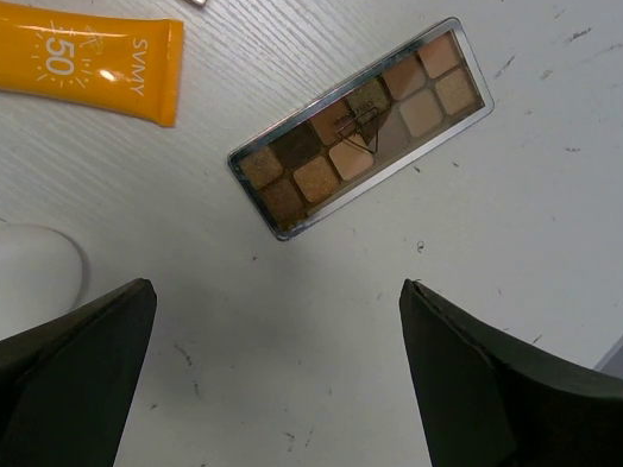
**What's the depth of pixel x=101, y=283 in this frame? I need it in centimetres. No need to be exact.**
~23 cm.

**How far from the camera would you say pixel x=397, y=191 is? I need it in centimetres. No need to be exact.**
~25 cm.

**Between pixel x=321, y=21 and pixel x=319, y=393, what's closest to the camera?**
Pixel x=321, y=21.

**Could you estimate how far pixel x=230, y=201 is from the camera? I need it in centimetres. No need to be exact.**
~23 cm.

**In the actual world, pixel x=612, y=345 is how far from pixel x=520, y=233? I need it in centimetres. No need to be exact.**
~12 cm.

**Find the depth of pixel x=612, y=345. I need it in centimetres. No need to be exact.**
~31 cm.

